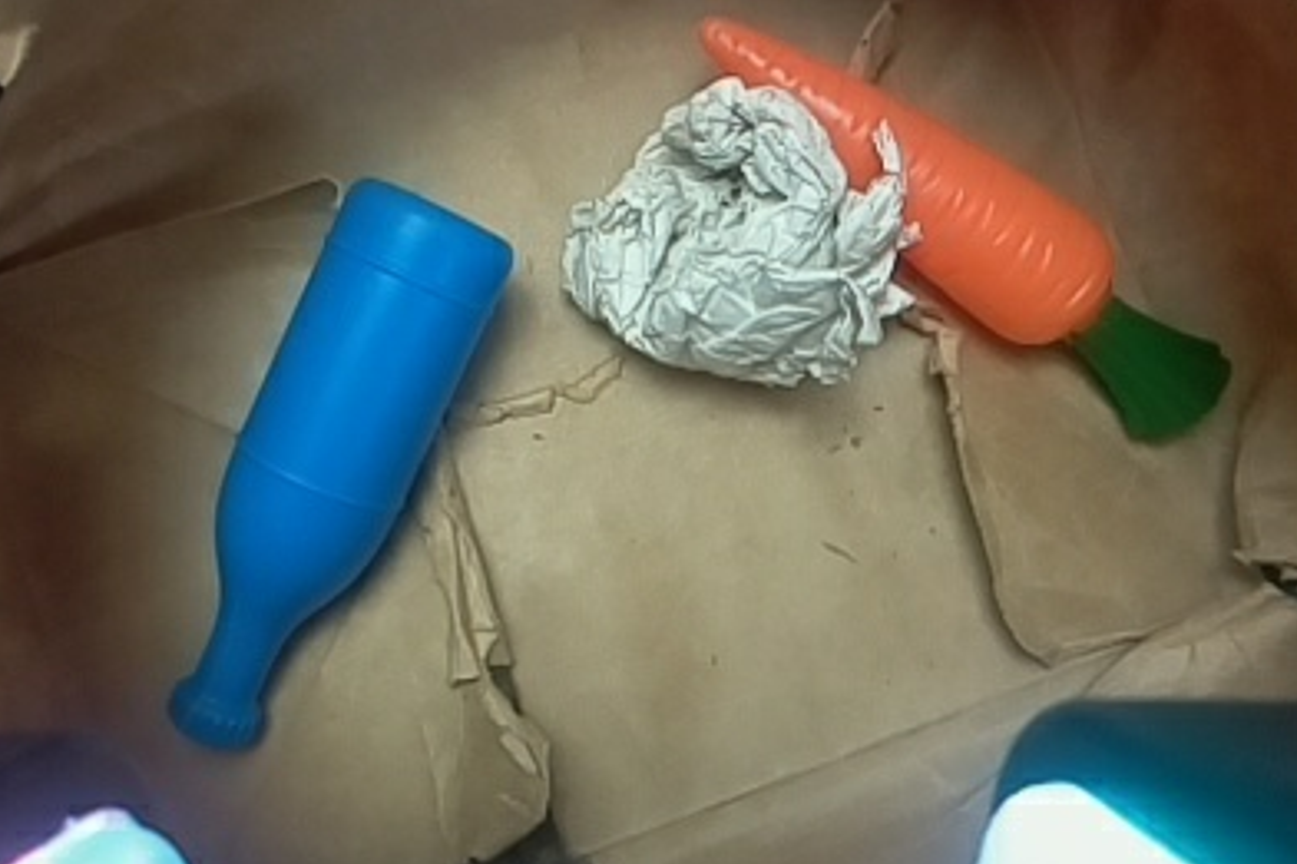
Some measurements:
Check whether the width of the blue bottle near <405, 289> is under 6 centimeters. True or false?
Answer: true
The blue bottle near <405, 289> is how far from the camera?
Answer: Somewhere near 196 millimeters.
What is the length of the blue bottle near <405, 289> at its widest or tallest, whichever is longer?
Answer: I make the blue bottle near <405, 289> about 114 millimeters.
